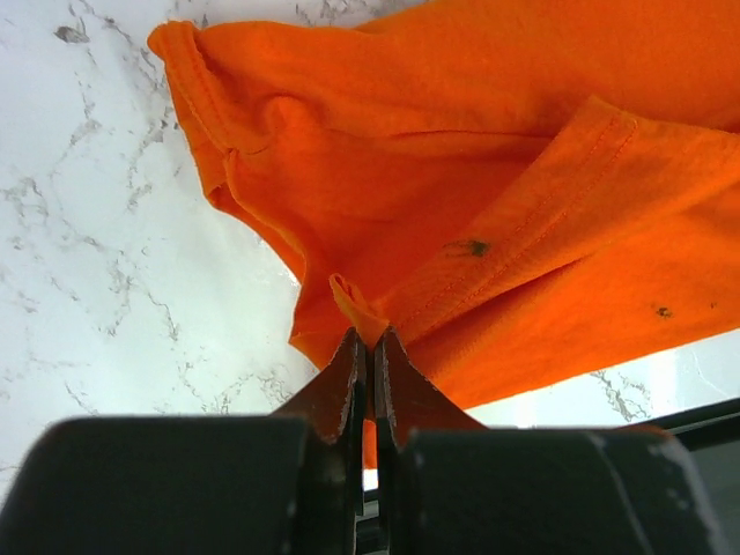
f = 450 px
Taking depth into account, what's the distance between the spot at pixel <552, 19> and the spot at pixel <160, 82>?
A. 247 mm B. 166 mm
B. 166 mm

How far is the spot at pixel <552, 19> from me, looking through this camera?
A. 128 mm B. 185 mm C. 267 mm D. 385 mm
B. 185 mm

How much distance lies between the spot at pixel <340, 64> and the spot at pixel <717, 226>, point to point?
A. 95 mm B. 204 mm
B. 204 mm

